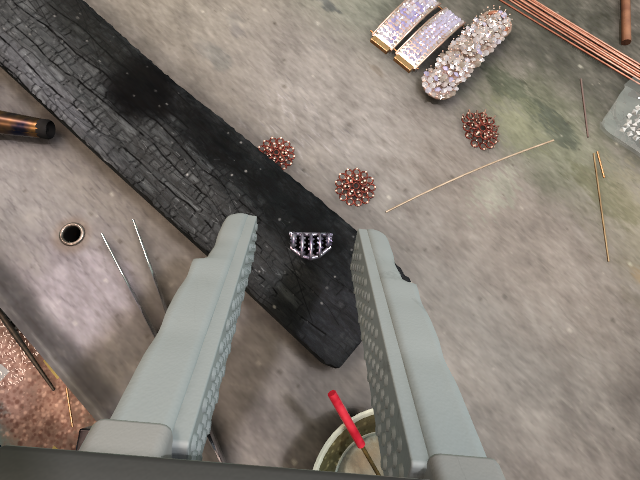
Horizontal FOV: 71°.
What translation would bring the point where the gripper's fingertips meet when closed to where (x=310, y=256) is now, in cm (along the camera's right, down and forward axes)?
(0.1, 0.7, 4.3)

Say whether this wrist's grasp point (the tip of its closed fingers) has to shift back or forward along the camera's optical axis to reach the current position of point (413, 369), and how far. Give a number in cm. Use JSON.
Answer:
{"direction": "back", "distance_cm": 7.2}

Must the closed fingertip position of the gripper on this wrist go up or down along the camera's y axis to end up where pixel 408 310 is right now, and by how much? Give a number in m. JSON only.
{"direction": "down", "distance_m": 0.018}

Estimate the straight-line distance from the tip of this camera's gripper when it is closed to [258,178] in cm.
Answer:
6.9

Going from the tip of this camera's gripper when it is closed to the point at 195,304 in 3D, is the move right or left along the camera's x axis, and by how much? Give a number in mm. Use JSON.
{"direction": "left", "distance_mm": 24}

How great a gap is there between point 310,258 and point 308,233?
1.3 centimetres

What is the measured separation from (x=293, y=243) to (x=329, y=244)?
0.056 ft

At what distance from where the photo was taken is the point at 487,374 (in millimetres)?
225

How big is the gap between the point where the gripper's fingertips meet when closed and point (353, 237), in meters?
0.056

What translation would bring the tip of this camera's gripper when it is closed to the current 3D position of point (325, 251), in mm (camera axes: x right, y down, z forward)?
(8, 5, 47)

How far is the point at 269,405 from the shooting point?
0.212 meters

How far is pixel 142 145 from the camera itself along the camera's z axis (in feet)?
0.736

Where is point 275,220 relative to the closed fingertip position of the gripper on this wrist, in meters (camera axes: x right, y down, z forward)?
(-0.016, -0.010, 0.051)

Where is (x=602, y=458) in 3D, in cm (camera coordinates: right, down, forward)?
(13.8, 10.7, 21.8)

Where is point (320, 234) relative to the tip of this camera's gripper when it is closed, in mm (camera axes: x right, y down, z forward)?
(6, -3, 46)

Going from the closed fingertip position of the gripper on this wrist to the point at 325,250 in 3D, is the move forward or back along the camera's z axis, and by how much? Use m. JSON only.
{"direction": "forward", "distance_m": 0.047}

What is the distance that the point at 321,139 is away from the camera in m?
0.255

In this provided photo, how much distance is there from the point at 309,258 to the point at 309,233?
0.012 m

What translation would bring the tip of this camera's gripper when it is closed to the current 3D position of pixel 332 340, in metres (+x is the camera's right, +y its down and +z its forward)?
(0.011, 0.045, 0.037)

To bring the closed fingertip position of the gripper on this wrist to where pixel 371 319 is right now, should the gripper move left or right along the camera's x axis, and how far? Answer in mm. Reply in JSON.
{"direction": "right", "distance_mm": 19}
